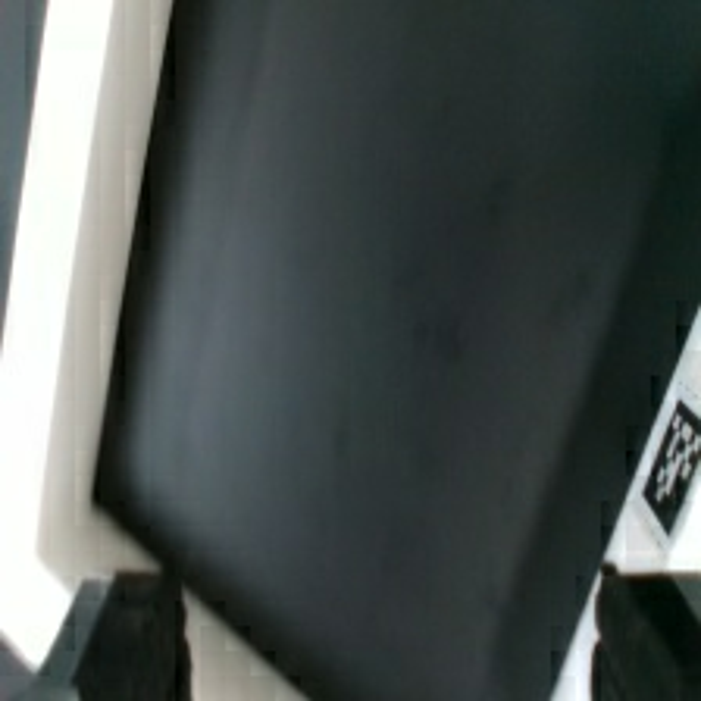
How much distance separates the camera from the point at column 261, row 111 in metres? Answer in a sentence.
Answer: Looking through the camera, the point at column 261, row 111 is about 0.173 meters away.
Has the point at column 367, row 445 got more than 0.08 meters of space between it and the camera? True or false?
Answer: True
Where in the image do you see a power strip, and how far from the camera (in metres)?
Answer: No power strip in view, so I can't say.
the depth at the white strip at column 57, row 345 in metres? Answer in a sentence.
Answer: Judging by eye, the white strip at column 57, row 345 is 0.162 meters from the camera.
